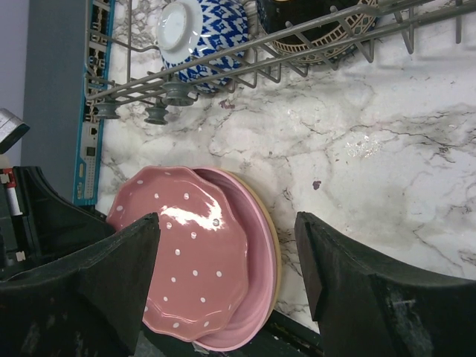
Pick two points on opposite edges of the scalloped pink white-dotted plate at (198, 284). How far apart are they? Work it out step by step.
True size: about 19.2 cm
Edge pixels: (154, 166), (213, 331)
Size in the image = sqrt((213 - 154)^2 + (331 - 166)^2) = 175 px
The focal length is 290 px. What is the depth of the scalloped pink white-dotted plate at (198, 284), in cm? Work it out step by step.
Distance = focal length * true size / size in the image = 290 * 19.2 / 175 = 31.8 cm
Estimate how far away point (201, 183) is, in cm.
31.2
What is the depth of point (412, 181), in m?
0.230
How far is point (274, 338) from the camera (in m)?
0.311
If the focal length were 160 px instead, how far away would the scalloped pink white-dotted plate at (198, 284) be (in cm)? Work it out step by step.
Distance = focal length * true size / size in the image = 160 * 19.2 / 175 = 17.6 cm
